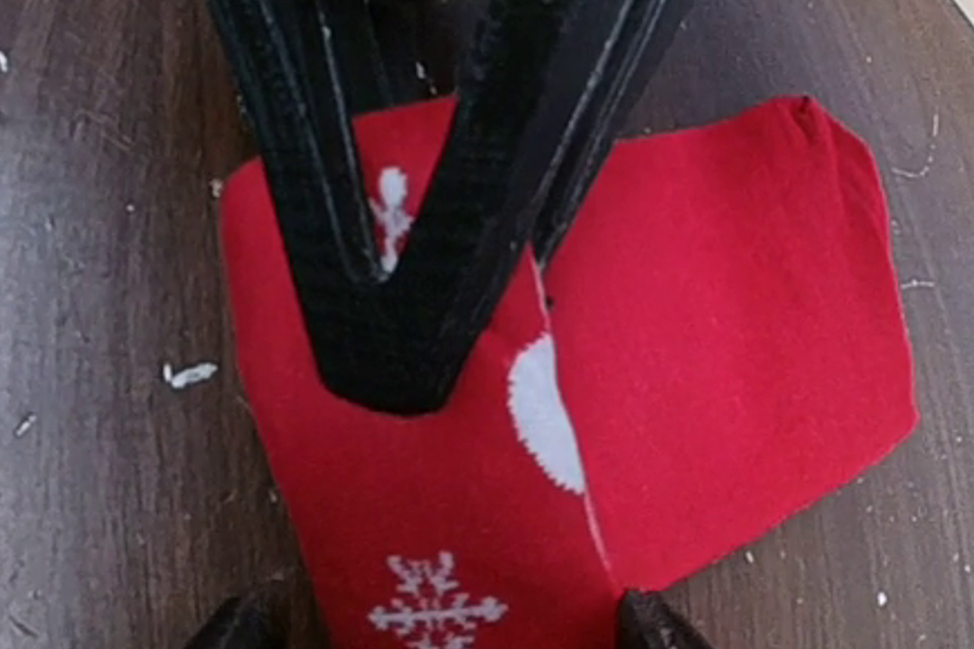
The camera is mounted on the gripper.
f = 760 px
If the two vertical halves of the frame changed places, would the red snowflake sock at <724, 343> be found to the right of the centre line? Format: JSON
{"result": "no"}
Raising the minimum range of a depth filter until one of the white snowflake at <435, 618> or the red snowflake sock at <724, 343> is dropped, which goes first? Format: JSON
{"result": "the white snowflake"}
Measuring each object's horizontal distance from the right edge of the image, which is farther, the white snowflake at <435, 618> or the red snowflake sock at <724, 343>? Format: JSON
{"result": "the white snowflake"}
